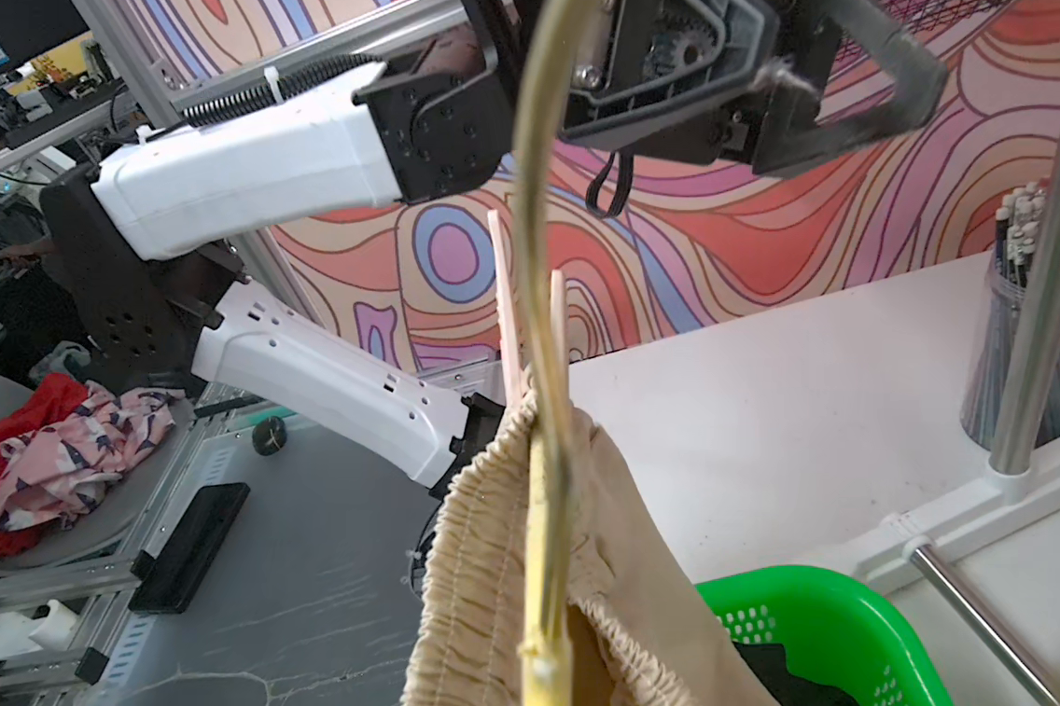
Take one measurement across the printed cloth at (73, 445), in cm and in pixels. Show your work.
Actual span ≈ 13.4 cm
Edge pixels: (56, 420), (105, 492)
Apparent span = √((105 - 56)² + (492 - 420)²) = 87 px
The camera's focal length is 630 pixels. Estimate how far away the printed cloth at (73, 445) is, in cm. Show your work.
Depth = focal length · actual span / apparent span = 630 · 13.4 / 87 = 97.0 cm
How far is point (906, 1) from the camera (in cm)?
57.4
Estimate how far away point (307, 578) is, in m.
0.67
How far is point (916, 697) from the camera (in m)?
0.34
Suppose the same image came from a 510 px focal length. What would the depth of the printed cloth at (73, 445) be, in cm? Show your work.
Depth = focal length · actual span / apparent span = 510 · 13.4 / 87 = 78.6 cm
